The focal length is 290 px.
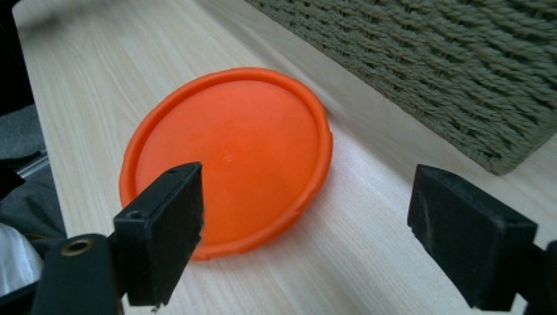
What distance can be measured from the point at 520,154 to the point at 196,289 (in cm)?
19.5

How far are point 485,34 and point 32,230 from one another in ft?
1.412

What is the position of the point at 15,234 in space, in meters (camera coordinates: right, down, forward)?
(-0.271, 0.079, 0.293)

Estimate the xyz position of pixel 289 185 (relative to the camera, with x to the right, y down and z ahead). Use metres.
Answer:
(0.007, 0.018, 0.185)

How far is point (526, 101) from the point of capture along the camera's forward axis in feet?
0.429

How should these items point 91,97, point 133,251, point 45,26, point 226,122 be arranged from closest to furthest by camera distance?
point 133,251, point 226,122, point 91,97, point 45,26

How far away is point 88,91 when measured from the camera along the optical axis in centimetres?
29.2

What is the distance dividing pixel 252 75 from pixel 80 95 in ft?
0.634

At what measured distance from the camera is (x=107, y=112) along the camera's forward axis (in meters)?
0.270

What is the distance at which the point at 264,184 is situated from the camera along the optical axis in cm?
19.1

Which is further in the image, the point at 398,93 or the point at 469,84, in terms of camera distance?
the point at 398,93

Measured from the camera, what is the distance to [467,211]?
0.239 ft

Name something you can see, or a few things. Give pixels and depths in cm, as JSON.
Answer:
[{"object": "basket", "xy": [460, 72], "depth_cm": 15.0}, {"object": "disc", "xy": [230, 154], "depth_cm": 20.9}]

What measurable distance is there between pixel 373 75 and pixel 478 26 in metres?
0.082

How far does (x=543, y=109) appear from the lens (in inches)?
4.97

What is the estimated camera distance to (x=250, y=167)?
20.1 centimetres

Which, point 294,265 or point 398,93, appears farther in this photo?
point 398,93

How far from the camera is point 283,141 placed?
0.668ft
